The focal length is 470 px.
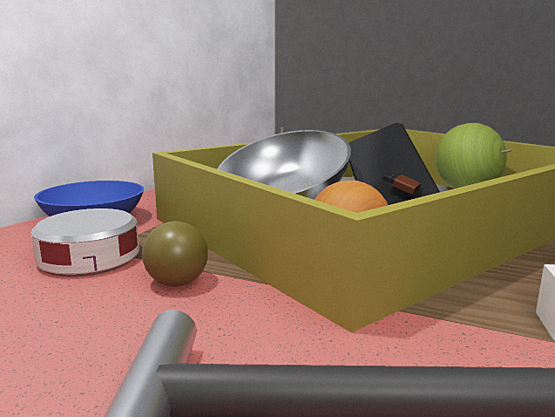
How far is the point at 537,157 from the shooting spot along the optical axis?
1.858 feet

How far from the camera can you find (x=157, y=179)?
0.51 m

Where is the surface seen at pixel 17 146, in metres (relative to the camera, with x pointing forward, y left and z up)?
(0.513, 0.282, 0.067)

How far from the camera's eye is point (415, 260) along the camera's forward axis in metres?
0.33

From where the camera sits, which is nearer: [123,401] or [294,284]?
[123,401]

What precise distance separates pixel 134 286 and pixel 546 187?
1.216 feet

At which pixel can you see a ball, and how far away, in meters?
(174, 253), 0.339 meters

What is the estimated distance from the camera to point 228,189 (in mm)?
393

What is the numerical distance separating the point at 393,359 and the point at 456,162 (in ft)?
1.06

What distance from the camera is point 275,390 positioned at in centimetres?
21.4

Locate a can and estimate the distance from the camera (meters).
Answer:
(85, 242), 0.371 meters

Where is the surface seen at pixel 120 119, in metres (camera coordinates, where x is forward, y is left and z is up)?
(0.615, 0.205, 0.115)

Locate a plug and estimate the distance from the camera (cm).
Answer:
(402, 182), 44.1 cm

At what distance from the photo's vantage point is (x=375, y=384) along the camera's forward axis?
0.21 m

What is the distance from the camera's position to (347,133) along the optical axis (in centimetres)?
66.7

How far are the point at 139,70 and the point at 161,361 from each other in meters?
0.49

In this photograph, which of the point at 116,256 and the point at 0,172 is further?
the point at 0,172

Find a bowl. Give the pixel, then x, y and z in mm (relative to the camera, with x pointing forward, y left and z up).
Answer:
[293,161], at (546, -18, 54)

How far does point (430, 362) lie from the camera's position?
0.27 m

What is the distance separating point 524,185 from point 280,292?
0.751 ft
